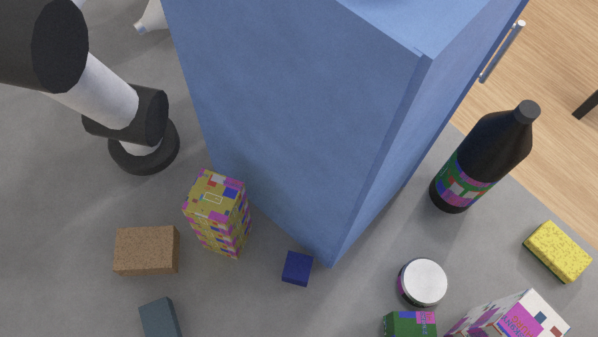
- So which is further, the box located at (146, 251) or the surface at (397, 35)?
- the box located at (146, 251)
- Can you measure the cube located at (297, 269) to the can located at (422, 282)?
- 22.1 cm
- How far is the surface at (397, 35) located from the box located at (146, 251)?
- 62.5 cm
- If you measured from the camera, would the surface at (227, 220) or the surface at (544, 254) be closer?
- the surface at (227, 220)
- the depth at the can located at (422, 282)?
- 78.0 cm
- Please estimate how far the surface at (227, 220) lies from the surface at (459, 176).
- 39.8 cm
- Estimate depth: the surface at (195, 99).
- 65.2 cm
